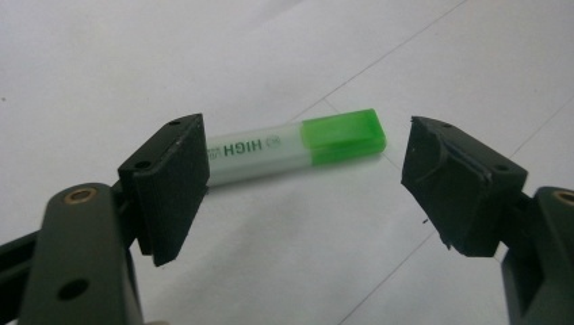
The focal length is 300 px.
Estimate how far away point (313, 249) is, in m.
0.138
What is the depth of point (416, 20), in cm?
20.7
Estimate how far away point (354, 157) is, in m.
0.159
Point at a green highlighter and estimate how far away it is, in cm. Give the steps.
Pixel: (337, 138)
Endpoints: (290, 125), (298, 167)
Apparent size = √((298 − 290)² + (167 − 125)²) = 43 px
Physical size ≈ 2.2 cm
Distance = focal length × physical size ÷ apparent size = 300 × 2.2 ÷ 43 = 15.3 cm
